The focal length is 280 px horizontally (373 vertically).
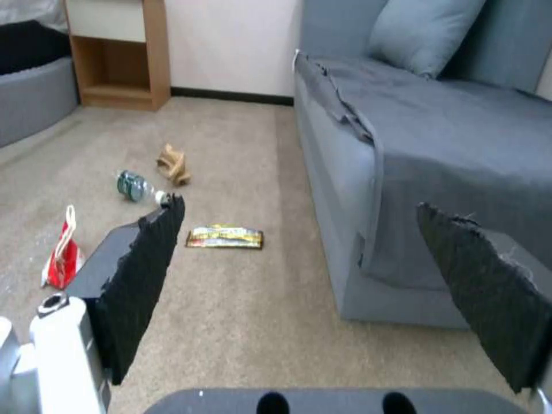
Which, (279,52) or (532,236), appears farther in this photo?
(279,52)

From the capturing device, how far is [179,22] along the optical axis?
1.705 metres

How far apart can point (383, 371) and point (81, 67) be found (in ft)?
5.792

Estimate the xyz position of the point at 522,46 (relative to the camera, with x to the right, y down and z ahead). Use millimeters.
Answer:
(819, -405, 928)

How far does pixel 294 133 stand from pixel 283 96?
0.477 metres

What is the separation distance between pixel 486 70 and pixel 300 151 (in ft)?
2.469

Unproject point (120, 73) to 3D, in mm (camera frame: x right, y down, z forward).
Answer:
(-976, -631, 1736)

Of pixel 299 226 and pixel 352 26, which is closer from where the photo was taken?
pixel 299 226

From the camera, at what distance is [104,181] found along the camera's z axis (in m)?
0.957

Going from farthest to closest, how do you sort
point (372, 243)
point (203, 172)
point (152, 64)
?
1. point (152, 64)
2. point (203, 172)
3. point (372, 243)

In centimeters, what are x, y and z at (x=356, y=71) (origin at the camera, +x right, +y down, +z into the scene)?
(27.4, -35.4, 96.2)

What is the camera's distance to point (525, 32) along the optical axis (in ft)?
3.000

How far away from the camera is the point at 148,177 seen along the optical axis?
3.293ft

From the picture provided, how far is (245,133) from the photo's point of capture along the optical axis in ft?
4.661

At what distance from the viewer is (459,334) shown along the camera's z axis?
1.982 ft

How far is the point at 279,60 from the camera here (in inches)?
70.77

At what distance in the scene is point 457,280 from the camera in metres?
0.103

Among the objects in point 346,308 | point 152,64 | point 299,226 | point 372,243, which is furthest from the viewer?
point 152,64

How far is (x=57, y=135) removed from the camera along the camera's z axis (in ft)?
3.942

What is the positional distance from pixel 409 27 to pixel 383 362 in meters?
1.052

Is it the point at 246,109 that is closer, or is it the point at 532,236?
the point at 532,236

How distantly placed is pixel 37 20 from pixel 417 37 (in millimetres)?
1643

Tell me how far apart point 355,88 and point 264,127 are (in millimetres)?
824
